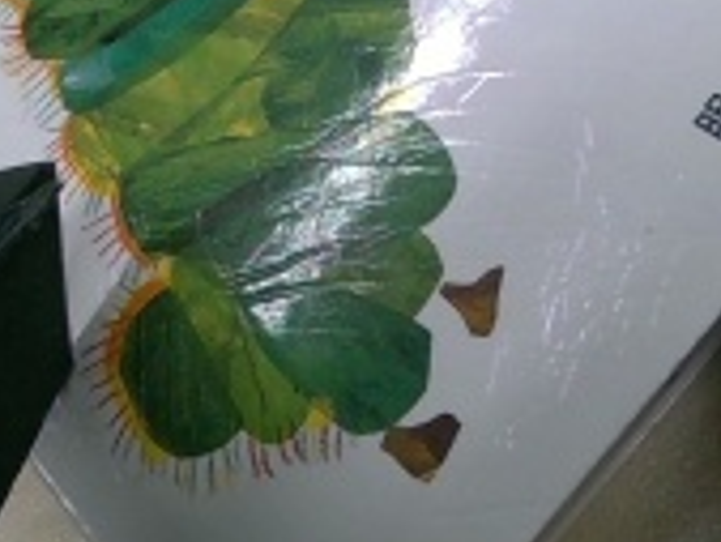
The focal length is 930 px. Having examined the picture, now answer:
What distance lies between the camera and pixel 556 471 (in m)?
0.072

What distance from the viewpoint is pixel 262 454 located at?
7.8 centimetres

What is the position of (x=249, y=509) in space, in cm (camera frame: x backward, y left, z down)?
(-7.7, 0.9, 1.9)

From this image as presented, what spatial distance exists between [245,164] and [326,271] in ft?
0.045

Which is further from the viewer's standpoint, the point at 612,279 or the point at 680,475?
the point at 680,475

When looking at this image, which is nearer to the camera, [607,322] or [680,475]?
[607,322]

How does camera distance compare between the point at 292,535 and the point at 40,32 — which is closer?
the point at 292,535

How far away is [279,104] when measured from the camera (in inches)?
3.42

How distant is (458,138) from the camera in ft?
0.263

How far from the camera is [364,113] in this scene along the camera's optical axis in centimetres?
8.4

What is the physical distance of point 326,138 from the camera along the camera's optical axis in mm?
85

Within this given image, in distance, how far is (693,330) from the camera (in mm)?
70

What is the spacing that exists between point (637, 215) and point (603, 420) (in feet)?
0.053

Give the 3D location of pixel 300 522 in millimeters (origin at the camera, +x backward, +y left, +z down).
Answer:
(-76, 5, 20)

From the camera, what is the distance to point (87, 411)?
3.38 inches

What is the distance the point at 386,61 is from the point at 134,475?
4.3 cm

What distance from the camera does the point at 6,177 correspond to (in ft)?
0.270

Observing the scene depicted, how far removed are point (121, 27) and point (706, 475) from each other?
2.98 inches

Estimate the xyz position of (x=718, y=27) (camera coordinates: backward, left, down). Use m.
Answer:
(-0.074, -0.029, -0.020)

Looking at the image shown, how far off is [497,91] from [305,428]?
0.033 m
